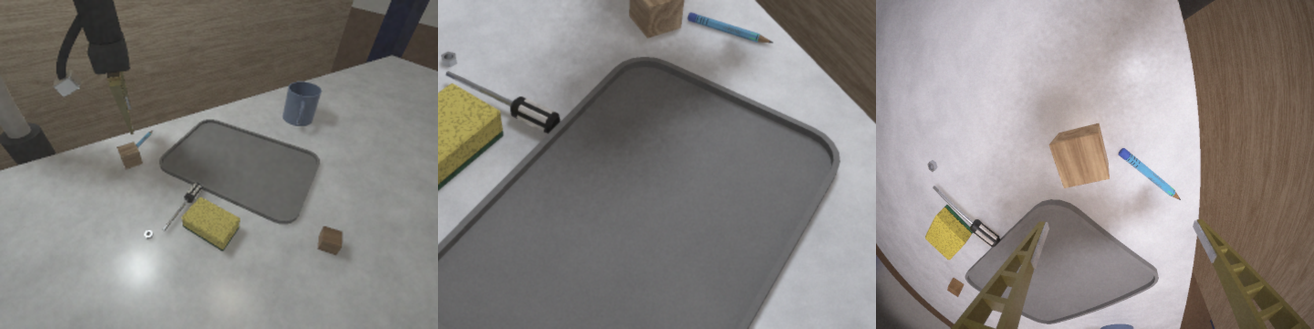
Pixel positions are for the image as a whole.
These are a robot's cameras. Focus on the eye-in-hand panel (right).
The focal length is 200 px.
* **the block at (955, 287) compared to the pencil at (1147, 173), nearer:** the pencil
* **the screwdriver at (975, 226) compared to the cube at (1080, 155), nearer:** the cube
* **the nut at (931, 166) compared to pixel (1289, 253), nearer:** the nut at (931, 166)
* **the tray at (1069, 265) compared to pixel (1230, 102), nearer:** the tray at (1069, 265)
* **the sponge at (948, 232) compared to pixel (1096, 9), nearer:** pixel (1096, 9)
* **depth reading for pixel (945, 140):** 186 mm
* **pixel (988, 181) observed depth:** 204 mm
